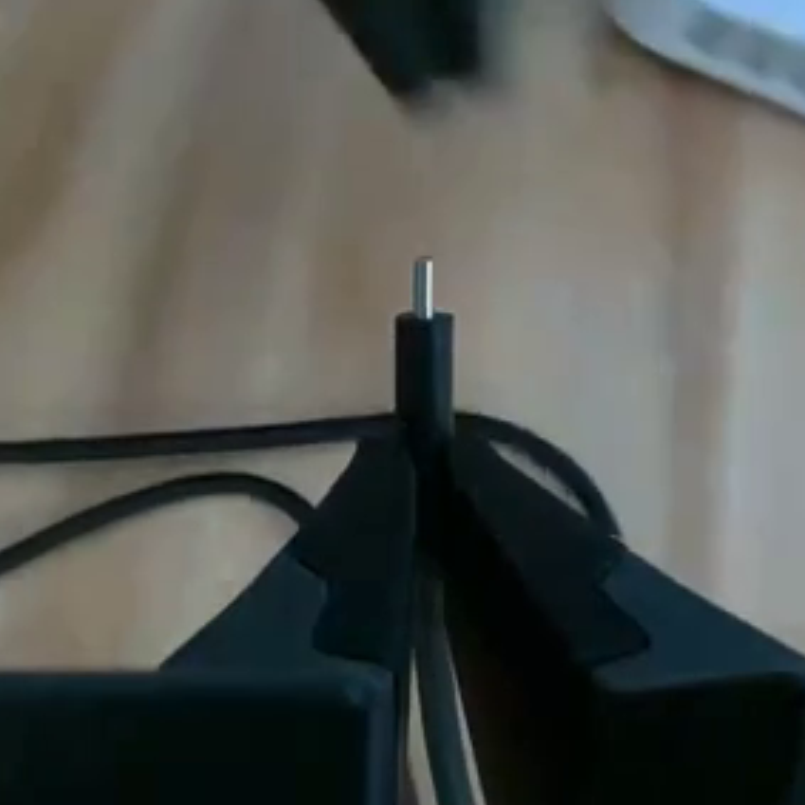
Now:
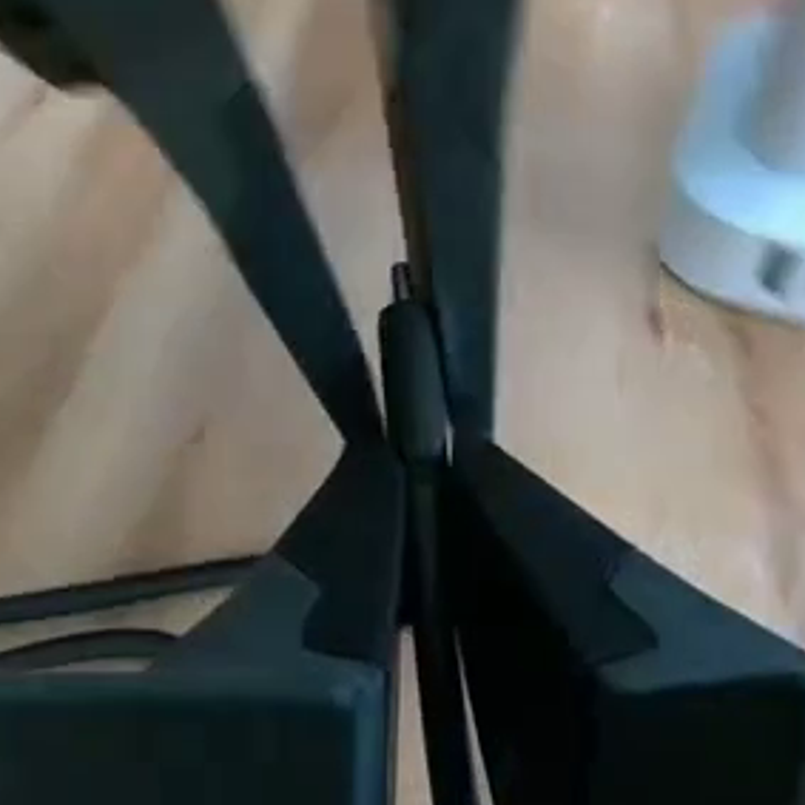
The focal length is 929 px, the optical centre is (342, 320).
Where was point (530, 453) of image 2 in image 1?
[473, 205]
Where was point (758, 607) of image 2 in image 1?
[641, 341]
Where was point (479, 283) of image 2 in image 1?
moved
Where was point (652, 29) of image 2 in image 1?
out of view
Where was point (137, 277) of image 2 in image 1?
[129, 24]
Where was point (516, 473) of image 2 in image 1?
on the gripper
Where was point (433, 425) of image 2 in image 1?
on the gripper
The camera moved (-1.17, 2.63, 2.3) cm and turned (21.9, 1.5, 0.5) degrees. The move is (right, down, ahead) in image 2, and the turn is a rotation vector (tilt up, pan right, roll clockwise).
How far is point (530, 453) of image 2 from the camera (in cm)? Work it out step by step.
In image 1: (473, 205)
Lens distortion: small
Without the rotation = (473, 205) rotated by (-21.9, -1.5, -0.5) degrees = (452, 565)
Parallax in y = 565 − 453 = 112 px
Pixels from centre = 565 − 320 = 245 px
Depth = (focal length × move down − pixels from centre × move ahead) / parallax = (929 × 2.63 − 245 × 2.3) / 112 = (2443.27 − 563.5) / 112 = 1879.77 / 112 = 16.8 cm
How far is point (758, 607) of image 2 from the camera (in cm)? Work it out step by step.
In image 1: (641, 341)
Lens distortion: small
Without the rotation = (641, 341) rotated by (-21.9, -1.5, -0.5) degrees = (641, 713)
Parallax in x = 641 − 758 = -117 px
Pixels from centre = 641 − 342 = 299 px
Depth = (focal length × move right − pixels from centre × move ahead) / parallax = (929 × (-1.17) − 299 × 2.3) / (-117) = (-1086.93 − 687.7) / (-117) = -1774.63 / (-117) = 15.2 cm
